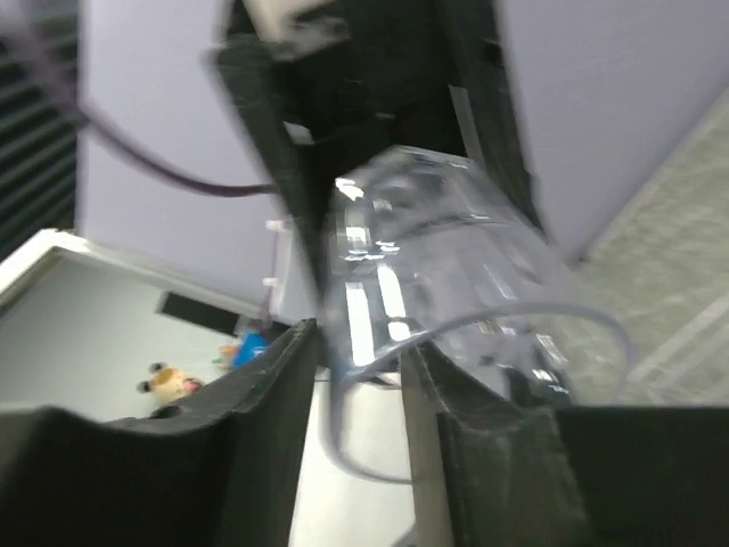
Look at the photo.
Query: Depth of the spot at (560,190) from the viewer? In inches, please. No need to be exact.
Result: around 29 inches
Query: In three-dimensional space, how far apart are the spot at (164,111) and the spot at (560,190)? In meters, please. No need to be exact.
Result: around 0.65 meters
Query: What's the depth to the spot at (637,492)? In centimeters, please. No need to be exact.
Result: around 3 centimeters
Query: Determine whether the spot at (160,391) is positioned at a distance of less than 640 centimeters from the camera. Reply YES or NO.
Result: YES
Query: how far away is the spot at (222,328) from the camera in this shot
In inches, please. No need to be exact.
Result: around 43 inches
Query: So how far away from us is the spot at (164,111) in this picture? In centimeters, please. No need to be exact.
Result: around 69 centimeters
